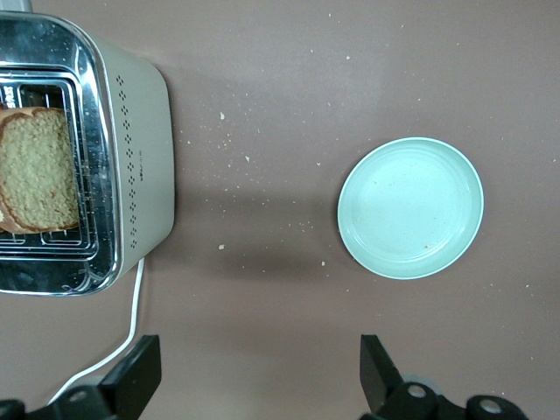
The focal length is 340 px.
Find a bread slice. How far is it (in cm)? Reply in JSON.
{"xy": [37, 171], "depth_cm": 28.1}
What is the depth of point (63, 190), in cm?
30.7
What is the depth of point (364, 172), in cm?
46.5
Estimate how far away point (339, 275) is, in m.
0.511
